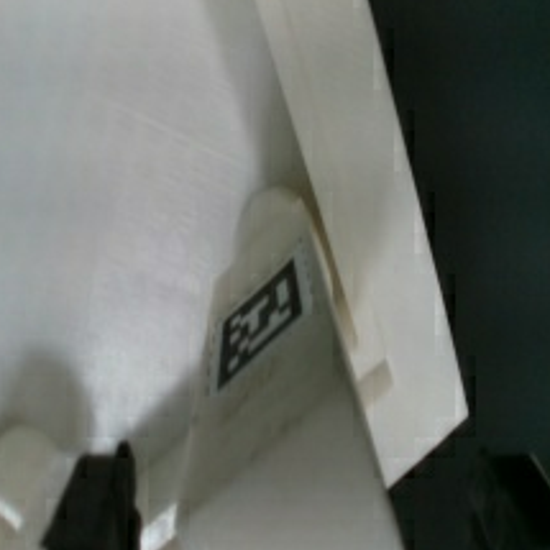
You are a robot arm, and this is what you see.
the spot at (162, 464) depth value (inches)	6
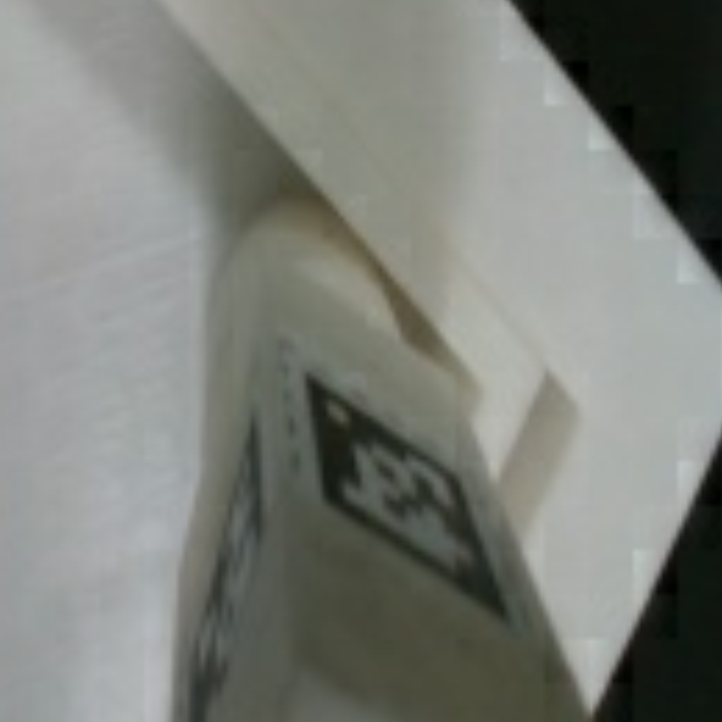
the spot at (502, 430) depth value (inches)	5
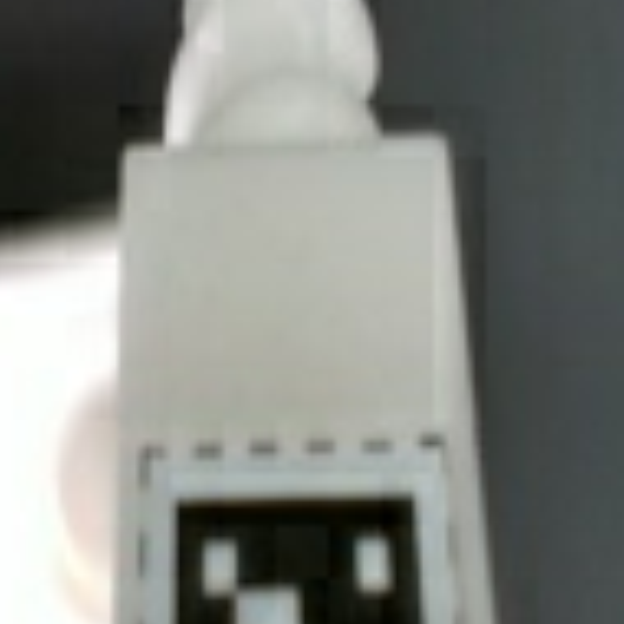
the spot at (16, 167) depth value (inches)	7
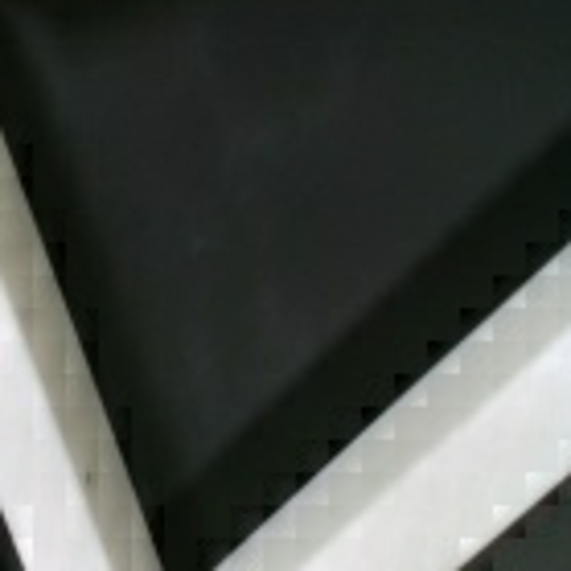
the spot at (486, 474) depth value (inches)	7
